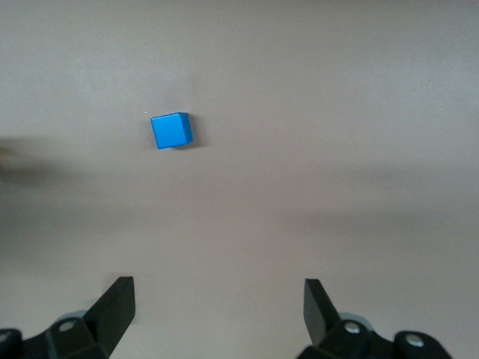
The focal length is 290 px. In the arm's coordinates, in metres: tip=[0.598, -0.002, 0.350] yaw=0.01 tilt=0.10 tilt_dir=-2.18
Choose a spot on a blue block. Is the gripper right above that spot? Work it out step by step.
Blue block: at (171, 131)
Where the gripper would land: (244, 175)
Gap right in the image ~ -0.110 m
Gap up in the image ~ 0.080 m
Image right, in the arm's axes = (cos(yaw), sin(yaw)) = (cos(0.01), sin(0.01)) = (1.000, 0.010)
Image up, in the arm's axes = (-sin(yaw), cos(yaw)) = (-0.010, 1.000)
Move = gap right * image right + gap up * image up = -0.110 * (1.000, 0.010) + 0.080 * (-0.010, 1.000) = (-0.111, 0.079) m
New position = tip + move = (0.598, -0.002) + (-0.111, 0.079) = (0.487, 0.077) m
Distance to move = sqrt((-0.111)**2 + 0.079**2) = 0.136 m
Lined up (within 0.02 m)? 0.136 >= 0.02, so no
